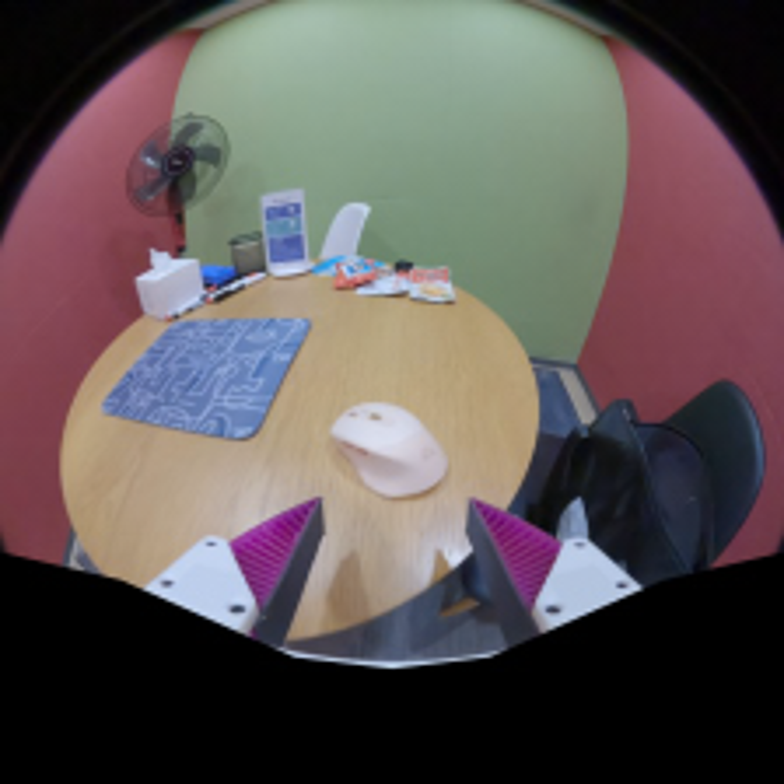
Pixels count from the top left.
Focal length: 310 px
Q1. The small white mouse less wide than 4 centimeters? Return a boolean.
A1. False

Q2. What is the length of the small white mouse at its widest or tallest, whichever is longer? [cm] A rough figure will do.
A2. 10

